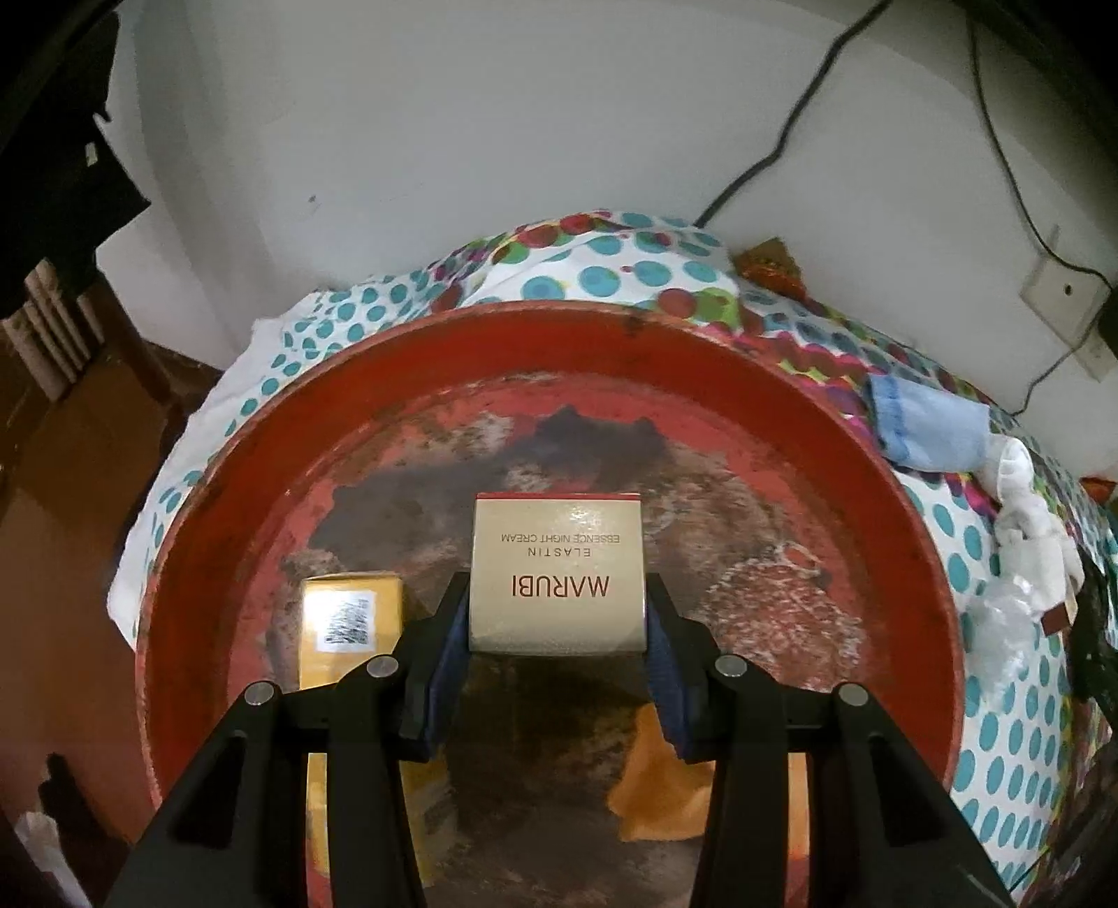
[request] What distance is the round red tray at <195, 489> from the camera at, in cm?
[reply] About 12.9 cm
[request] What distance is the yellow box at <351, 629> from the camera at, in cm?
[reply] About 10.2 cm
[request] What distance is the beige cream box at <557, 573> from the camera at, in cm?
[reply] About 10.8 cm
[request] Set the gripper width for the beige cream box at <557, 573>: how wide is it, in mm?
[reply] About 45 mm
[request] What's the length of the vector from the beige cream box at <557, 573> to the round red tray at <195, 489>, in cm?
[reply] About 15.0 cm
